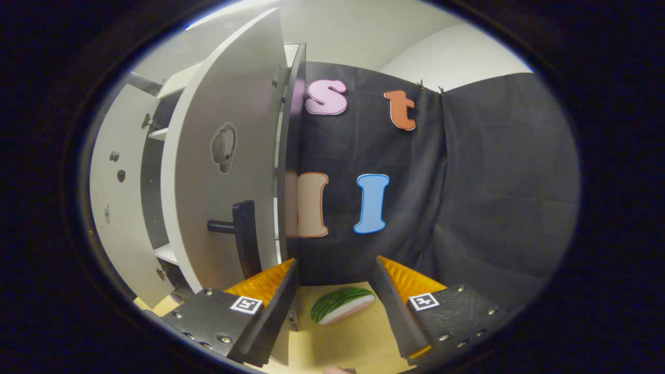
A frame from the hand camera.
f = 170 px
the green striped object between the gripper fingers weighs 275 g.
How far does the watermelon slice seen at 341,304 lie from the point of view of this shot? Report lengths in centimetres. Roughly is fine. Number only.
48
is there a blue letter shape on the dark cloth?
yes, there's a blue one on it.
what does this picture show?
a fisheye view from a gripper facing an open white cabinet, a black cloth with colourful letter cutouts on it, and a green striped item on a light wooden surface.
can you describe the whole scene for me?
a two-fingered gripper with black and orange fingers reaches in from the bottom of a round, wide-angle view. on the left is a white cabinet with its doors open, and behind the work area hangs a black cloth with pink, orange, tan and blue letter shapes. a green striped object with a pale side lies on the light wooden surface between the fingers.
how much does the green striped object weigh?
275 g
